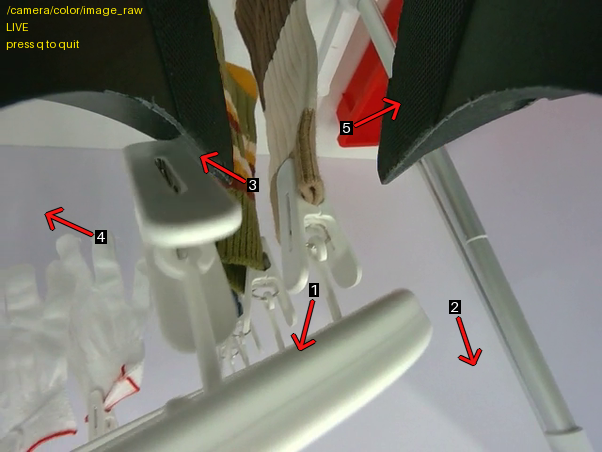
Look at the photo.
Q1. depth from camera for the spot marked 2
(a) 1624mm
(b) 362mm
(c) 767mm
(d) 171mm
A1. c

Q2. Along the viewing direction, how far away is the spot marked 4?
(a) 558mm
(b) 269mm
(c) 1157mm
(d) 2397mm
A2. a

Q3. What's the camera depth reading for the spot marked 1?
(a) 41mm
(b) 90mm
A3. b

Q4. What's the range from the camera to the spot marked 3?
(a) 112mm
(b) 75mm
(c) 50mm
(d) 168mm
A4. a

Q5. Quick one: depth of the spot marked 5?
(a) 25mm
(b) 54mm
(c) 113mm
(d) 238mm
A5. c

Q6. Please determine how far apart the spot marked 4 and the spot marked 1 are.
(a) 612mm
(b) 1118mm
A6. a

